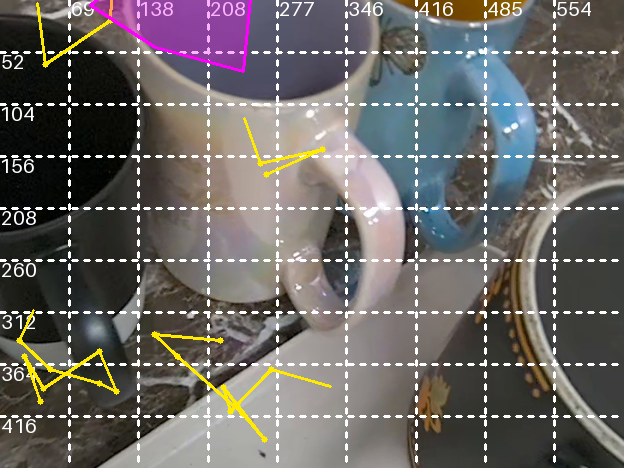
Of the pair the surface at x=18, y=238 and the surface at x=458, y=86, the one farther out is the surface at x=458, y=86.
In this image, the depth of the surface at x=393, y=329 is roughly 28 cm.
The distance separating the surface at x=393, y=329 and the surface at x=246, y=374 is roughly 8 cm.
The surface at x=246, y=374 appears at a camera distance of 25 cm.
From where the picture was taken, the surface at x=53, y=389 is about 25 cm away.
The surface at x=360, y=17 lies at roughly 23 cm from the camera.
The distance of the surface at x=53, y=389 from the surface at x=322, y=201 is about 13 cm.
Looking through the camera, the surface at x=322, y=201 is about 24 cm away.
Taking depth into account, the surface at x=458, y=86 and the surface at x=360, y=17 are 5 cm apart.
